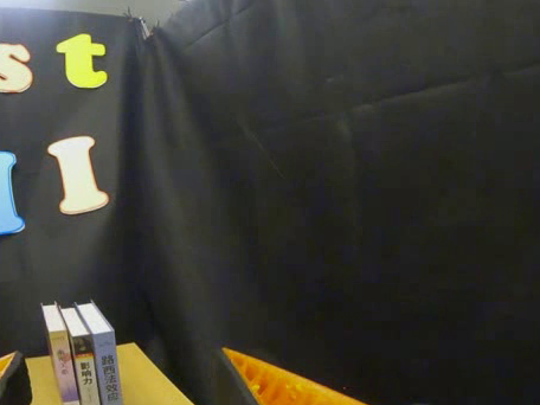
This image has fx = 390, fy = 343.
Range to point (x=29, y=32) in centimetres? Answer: It's roughly 104.4 cm from the lens.
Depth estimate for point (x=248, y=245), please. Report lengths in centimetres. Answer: 97.9 cm, roughly.
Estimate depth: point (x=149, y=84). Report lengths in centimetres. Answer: I'd say 126.7 cm.
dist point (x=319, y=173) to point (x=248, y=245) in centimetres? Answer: Somewhere around 30.8 cm.
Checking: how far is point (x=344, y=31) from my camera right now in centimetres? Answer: Depth: 69.8 cm.
